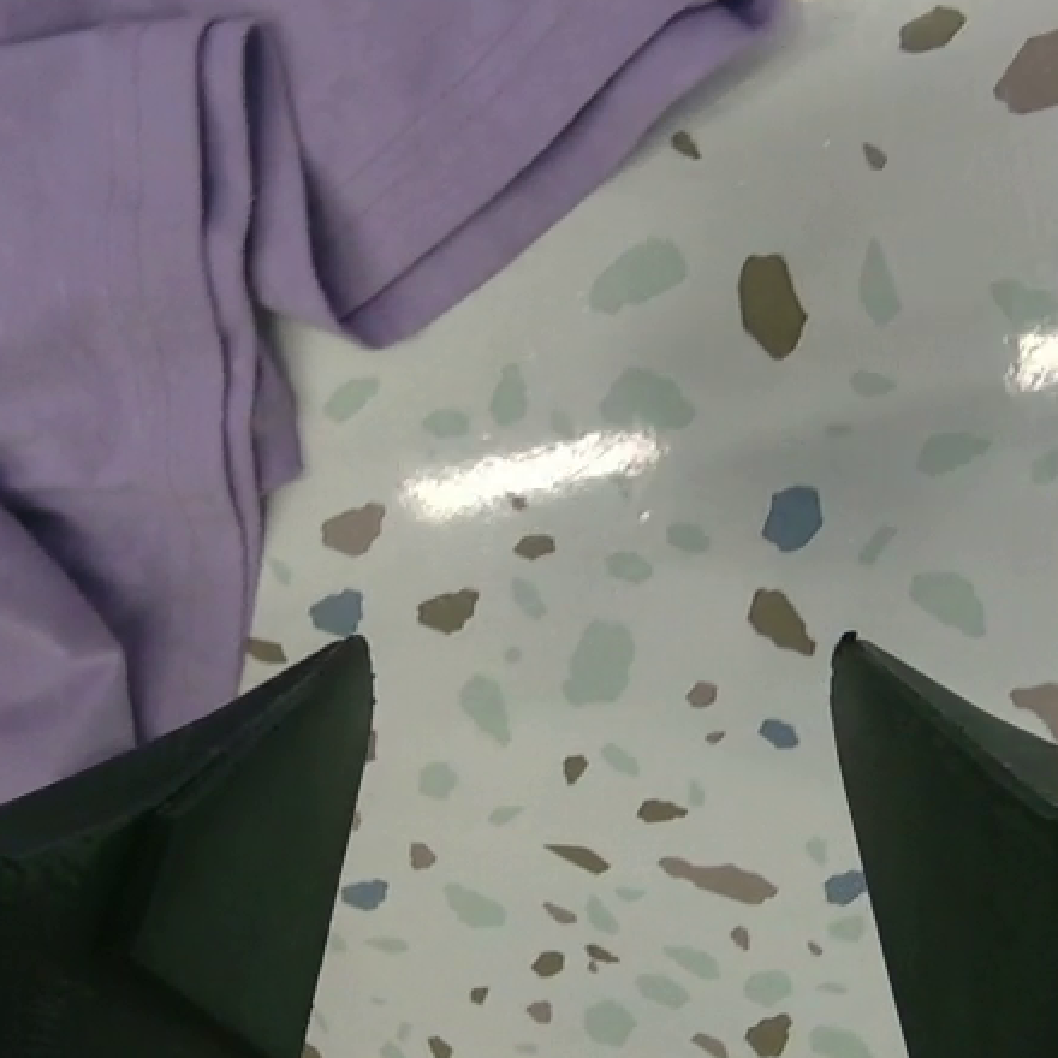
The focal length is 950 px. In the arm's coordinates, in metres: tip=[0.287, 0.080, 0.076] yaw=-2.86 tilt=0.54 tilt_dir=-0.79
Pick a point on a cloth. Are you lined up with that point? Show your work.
Cloth: at (99, 155)
Spot straight below the gripper: (686, 507)
Gap right in the image ≈ -0.112 m
Gap up in the image ≈ 0.073 m
Image right, in the arm's axes = (cos(yaw), sin(yaw)) = (cos(-2.86), sin(-2.86)) = (-0.961, -0.278)
Image up, in the arm's axes = (-sin(yaw), cos(yaw)) = (0.278, -0.961)
Move = gap right · image right + gap up · image up = -0.112 · (-0.961, -0.278) + 0.073 · (0.278, -0.961) = (0.128, -0.039) m
New position = tip + move = (0.287, 0.080) + (0.128, -0.039) = (0.415, 0.041) m
Distance to move = √(0.128² + (-0.039)²) = 0.134 m
Lined up (within 0.02 m)? 0.134 ≥ 0.02, so no
